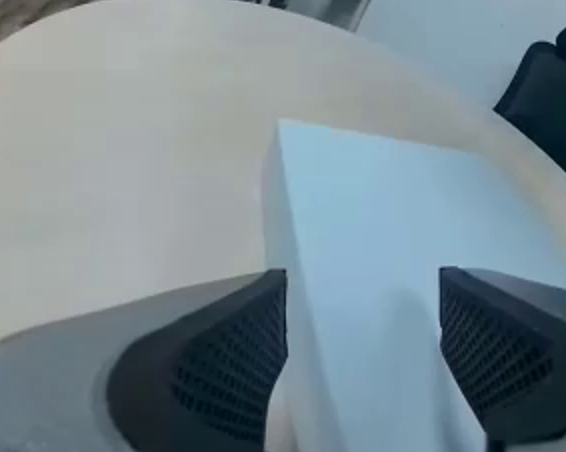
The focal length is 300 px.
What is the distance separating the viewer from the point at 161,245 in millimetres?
197

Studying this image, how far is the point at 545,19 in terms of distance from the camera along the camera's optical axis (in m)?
0.72

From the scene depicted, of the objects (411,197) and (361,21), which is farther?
(361,21)

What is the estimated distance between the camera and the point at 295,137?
20.2 centimetres

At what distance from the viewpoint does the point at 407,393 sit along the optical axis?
0.384 feet

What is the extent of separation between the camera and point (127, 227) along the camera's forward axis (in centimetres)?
19.6

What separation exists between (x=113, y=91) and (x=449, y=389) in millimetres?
337

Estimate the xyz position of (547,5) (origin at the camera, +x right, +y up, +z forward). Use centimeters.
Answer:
(105.6, 83.3, 69.0)

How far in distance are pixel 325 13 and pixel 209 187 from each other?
2848 mm

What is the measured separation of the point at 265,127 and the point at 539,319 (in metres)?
0.29

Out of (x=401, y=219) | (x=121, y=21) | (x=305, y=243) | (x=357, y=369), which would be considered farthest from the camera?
(x=121, y=21)

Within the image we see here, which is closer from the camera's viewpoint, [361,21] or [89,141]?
[89,141]

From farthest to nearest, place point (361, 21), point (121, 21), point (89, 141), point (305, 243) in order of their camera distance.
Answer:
point (361, 21), point (121, 21), point (89, 141), point (305, 243)

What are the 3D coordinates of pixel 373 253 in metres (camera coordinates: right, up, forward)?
(0.047, -0.016, 0.161)

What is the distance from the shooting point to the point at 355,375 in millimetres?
119

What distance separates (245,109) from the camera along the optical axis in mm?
315

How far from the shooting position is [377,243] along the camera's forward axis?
0.17 m

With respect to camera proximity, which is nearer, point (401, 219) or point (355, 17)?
point (401, 219)

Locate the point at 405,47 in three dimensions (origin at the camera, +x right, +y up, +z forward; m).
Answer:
(0.725, 1.074, 1.512)

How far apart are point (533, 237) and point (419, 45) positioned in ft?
5.53

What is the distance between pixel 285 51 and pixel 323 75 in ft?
0.28

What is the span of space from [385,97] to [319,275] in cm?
42.5

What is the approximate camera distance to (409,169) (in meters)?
0.22
